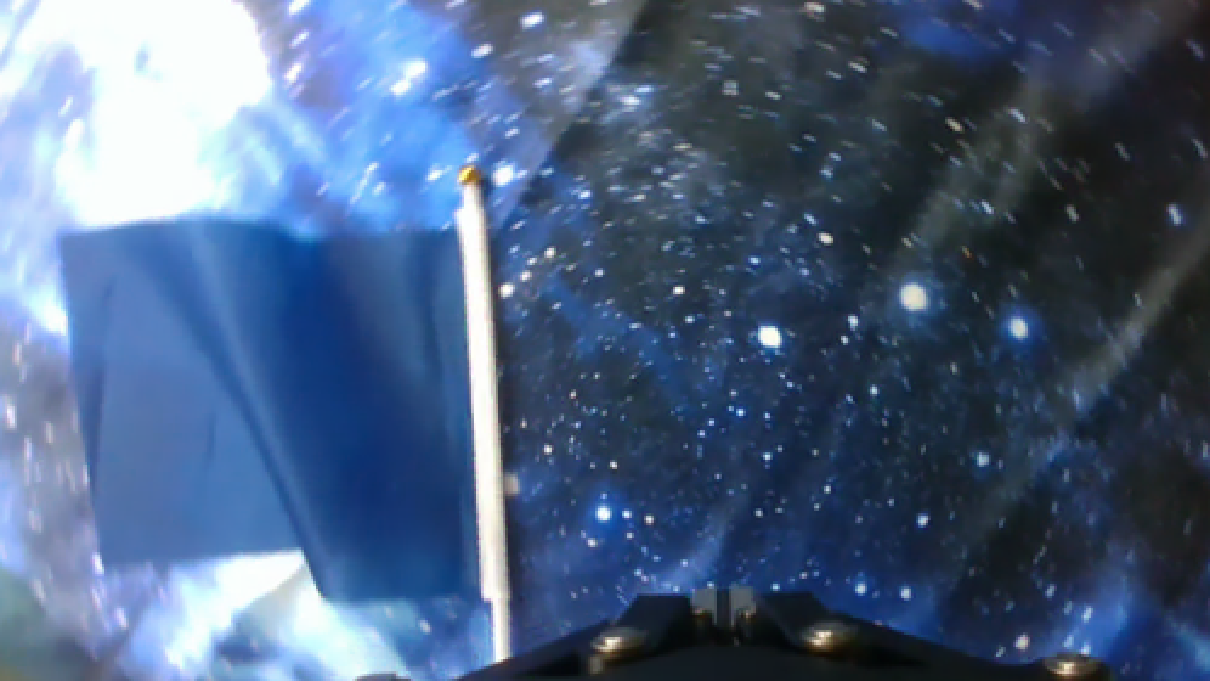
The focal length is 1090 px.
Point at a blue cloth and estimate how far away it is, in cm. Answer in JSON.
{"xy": [268, 344], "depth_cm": 39.3}
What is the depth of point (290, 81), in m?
0.414
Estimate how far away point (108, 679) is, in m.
0.432
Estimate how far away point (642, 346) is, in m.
0.401
